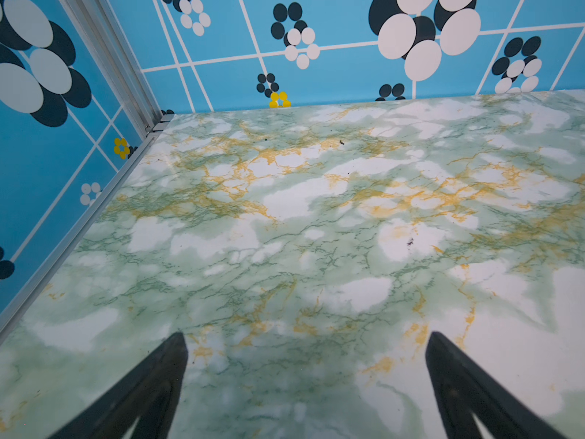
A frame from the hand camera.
<question>How much distance separates the camera from the surface at (237, 182)?</question>
<answer>28.8 centimetres</answer>
<question>Could you check if the surface at (70, 322) is closer to the camera than 8.4 centimetres?</question>
<answer>Nope</answer>
<question>Say the depth of the surface at (416, 406).</question>
<answer>14.5 centimetres</answer>
<question>How far does the surface at (389, 346) lie from the point of view of this shot?</question>
<answer>16.6 centimetres</answer>
<question>How far is the surface at (80, 149) from where the picture was taken?</question>
<answer>34.7 centimetres</answer>
<question>I want to know how far the surface at (565, 29) is from the camera.</question>
<answer>32.2 centimetres</answer>
